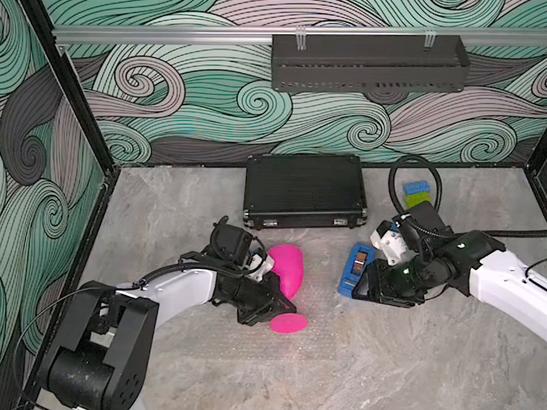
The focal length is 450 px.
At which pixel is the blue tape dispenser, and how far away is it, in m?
(362, 255), 0.996 m
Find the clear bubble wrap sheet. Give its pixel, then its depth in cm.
(220, 348), 89.6 cm
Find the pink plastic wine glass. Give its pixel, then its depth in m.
(288, 260), 0.934 m
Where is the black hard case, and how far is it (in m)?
(323, 179), 1.169 m
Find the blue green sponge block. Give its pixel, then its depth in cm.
(415, 194), 115.2 cm
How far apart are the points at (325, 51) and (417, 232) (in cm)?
49.5
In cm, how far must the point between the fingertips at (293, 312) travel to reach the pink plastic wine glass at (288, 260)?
10.7
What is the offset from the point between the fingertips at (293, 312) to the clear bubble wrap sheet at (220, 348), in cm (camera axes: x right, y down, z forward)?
-14.7, 7.3, 0.5
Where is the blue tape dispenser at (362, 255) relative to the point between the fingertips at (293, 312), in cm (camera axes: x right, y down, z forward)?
15.0, -10.2, 10.5
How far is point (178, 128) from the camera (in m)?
1.17
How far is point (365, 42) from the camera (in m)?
0.97
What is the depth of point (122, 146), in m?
1.25
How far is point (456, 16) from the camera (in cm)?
96.2
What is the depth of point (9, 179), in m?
0.87
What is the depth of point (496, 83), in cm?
109.2
